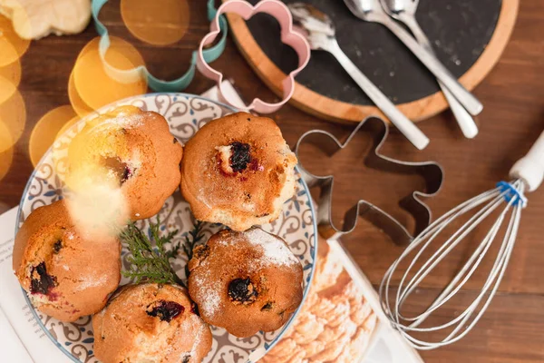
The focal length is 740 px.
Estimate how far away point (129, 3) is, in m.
0.52
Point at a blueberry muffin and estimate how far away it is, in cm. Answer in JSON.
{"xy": [64, 264], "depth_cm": 43.1}
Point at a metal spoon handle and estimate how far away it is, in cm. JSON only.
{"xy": [450, 97], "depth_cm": 51.7}
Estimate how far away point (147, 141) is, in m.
0.44
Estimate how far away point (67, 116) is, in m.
0.51
